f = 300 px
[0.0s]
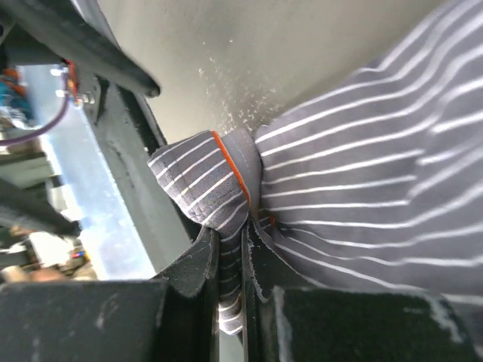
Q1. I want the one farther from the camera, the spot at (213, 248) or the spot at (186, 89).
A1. The spot at (186, 89)

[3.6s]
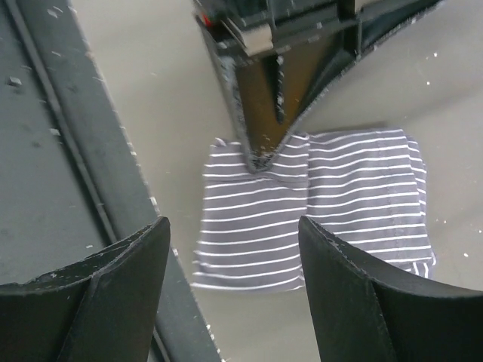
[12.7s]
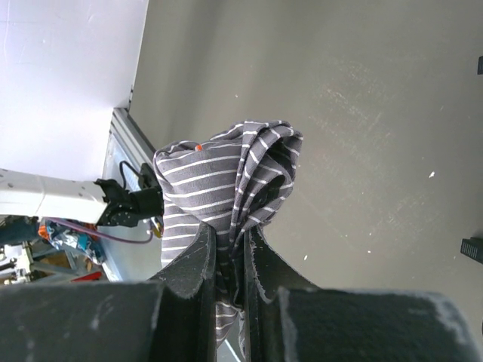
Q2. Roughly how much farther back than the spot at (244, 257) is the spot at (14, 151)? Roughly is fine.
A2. About 613 mm

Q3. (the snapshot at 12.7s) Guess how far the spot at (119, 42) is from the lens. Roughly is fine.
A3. About 675 mm

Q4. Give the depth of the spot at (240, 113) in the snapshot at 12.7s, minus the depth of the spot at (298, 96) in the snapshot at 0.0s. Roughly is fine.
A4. 315 mm

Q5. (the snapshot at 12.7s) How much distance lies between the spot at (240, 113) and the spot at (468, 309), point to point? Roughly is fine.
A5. About 349 mm

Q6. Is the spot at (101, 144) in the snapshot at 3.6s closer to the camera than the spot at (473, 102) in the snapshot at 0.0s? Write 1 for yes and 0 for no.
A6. 0

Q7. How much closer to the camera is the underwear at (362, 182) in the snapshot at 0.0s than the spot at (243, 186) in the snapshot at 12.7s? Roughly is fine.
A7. 22 mm

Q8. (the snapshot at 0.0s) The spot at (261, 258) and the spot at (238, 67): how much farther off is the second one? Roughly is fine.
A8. About 54 mm

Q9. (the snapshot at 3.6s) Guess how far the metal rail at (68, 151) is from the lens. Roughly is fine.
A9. About 193 mm

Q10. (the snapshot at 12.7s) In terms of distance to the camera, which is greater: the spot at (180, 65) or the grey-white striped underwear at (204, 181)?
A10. The spot at (180, 65)

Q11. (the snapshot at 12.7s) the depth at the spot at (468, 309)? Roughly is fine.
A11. About 265 mm

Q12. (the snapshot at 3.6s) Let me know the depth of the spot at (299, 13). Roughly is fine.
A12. About 107 mm

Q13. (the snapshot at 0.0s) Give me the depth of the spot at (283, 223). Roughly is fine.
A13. About 126 mm

